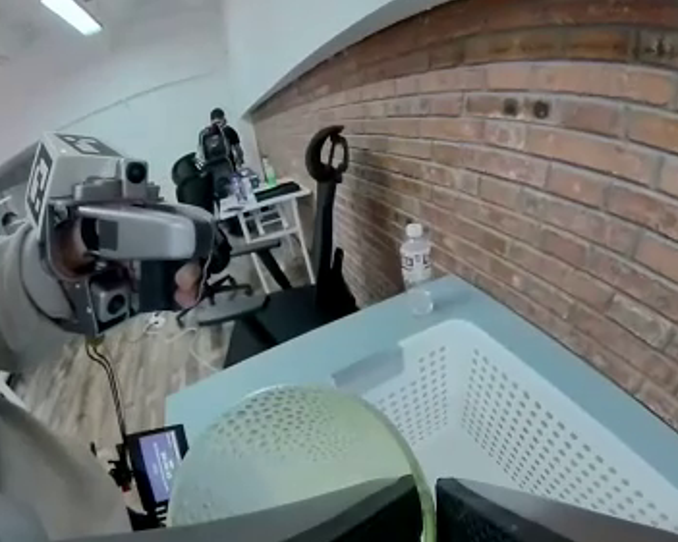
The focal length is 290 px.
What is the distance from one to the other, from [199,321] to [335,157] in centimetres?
70.7

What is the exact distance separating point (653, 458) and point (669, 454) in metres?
0.037

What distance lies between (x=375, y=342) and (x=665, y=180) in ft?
1.980

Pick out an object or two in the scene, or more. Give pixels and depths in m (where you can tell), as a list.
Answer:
- basket (553, 417): 0.199 m
- small lit screen (157, 465)

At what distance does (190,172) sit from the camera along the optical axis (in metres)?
1.996

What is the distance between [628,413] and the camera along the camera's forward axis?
11.82 inches

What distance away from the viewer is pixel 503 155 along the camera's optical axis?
21.13 inches

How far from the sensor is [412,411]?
340 mm

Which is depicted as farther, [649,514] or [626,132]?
[626,132]

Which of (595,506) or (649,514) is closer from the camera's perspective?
(649,514)

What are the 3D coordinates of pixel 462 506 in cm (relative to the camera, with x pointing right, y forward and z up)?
(3.5, 6.7, -7.4)

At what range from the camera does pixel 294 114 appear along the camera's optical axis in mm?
1973

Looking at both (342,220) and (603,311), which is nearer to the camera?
(603,311)

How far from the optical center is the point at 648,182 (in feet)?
0.893

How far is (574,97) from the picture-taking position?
0.354 m

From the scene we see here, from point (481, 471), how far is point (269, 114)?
10.435 ft

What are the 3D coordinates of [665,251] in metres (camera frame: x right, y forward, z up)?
(0.459, 0.260, 0.061)

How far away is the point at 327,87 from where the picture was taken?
1.320 m
